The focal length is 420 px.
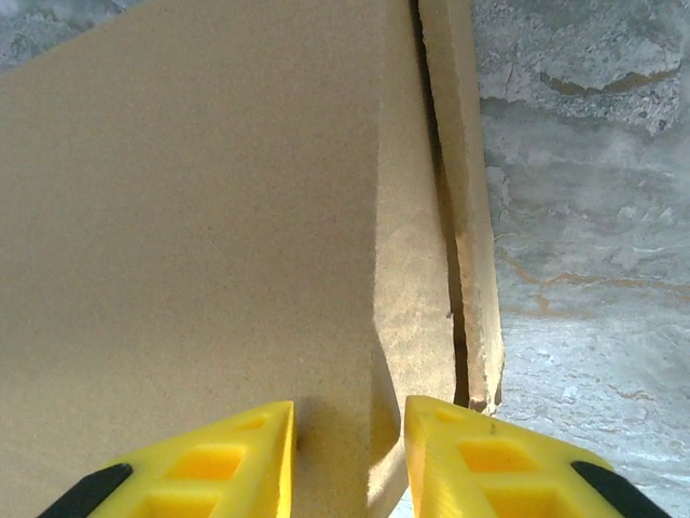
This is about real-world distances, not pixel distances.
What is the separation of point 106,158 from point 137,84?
30 mm

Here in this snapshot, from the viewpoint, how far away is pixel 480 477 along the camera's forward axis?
6.0cm

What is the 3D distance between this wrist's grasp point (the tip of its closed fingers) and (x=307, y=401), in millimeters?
15

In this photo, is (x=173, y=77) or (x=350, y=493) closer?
(x=350, y=493)

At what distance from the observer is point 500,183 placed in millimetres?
169

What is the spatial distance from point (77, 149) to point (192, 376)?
10.5 cm

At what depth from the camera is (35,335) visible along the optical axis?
161 millimetres

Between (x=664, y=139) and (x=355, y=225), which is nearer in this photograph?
(x=355, y=225)

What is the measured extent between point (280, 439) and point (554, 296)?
140 mm

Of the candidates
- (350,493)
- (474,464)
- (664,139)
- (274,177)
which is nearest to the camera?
(474,464)

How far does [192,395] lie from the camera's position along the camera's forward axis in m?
0.124

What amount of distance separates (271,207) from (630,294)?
140 mm

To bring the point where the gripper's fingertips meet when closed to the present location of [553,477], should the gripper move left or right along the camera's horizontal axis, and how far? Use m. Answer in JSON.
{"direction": "right", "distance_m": 0.028}

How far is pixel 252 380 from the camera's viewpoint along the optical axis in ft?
0.375

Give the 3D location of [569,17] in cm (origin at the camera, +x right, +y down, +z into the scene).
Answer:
(7.5, -8.1, 14.0)

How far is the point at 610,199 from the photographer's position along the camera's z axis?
0.153 meters

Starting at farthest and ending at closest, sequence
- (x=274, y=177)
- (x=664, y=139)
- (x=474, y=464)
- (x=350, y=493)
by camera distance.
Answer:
(x=664, y=139) > (x=274, y=177) > (x=350, y=493) > (x=474, y=464)

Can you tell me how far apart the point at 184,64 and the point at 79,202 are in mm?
65

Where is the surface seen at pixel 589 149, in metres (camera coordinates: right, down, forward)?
(0.088, -0.040, 0.151)

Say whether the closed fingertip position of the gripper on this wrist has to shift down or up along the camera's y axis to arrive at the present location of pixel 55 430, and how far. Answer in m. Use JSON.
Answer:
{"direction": "down", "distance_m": 0.029}

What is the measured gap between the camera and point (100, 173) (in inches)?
6.07

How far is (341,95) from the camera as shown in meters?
0.115

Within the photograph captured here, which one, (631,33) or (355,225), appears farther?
(631,33)

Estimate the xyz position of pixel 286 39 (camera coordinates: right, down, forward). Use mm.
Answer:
(-18, -66, 126)

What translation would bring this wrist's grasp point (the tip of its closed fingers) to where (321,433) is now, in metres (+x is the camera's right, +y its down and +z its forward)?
(-0.007, 0.006, 0.006)

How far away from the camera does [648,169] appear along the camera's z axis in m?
0.145

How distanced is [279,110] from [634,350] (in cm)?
16.4
